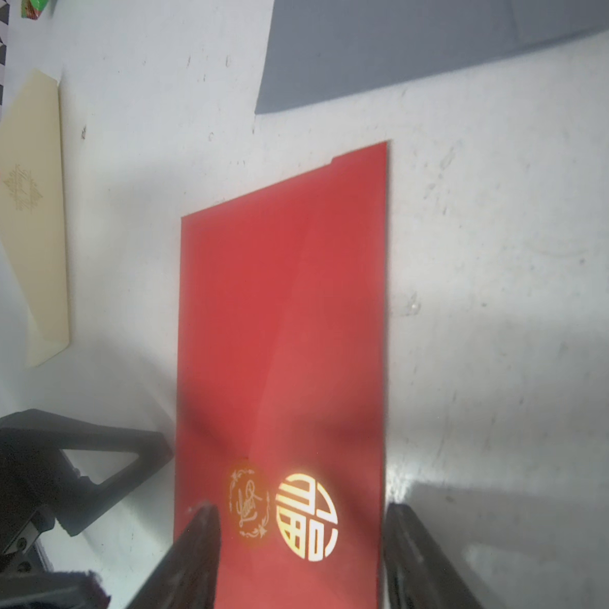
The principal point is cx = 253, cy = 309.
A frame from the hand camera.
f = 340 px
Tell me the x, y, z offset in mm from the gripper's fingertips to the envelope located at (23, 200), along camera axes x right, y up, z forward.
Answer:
(-190, 134, 157)
